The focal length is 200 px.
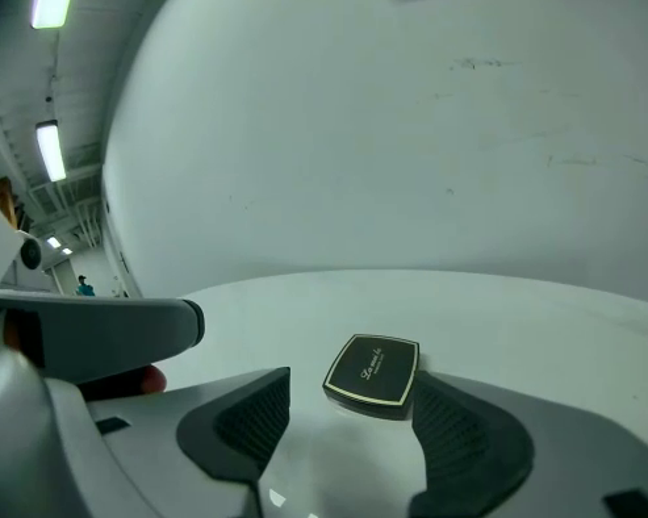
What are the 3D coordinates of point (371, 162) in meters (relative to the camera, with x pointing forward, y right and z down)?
(0.306, 0.073, -0.160)

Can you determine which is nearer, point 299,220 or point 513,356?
point 513,356

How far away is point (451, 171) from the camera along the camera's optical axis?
0.811 feet

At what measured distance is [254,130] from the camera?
1.318 ft

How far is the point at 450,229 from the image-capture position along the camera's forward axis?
0.903 feet

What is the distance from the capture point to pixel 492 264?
252mm

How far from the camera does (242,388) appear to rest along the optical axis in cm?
6.2

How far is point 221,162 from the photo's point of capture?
488 mm

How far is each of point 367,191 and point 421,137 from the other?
4.76 inches

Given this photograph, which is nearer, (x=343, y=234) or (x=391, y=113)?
(x=391, y=113)

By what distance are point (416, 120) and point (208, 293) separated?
0.566 meters

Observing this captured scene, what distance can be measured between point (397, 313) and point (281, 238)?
0.321 meters

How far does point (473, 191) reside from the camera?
0.238 metres

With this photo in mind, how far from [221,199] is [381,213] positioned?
1.465 feet

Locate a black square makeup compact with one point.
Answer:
(373, 374)

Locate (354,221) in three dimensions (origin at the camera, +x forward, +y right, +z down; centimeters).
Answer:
(36.0, 5.4, -6.9)

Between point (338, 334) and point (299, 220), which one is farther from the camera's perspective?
point (299, 220)

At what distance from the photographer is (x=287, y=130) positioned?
1.190 feet
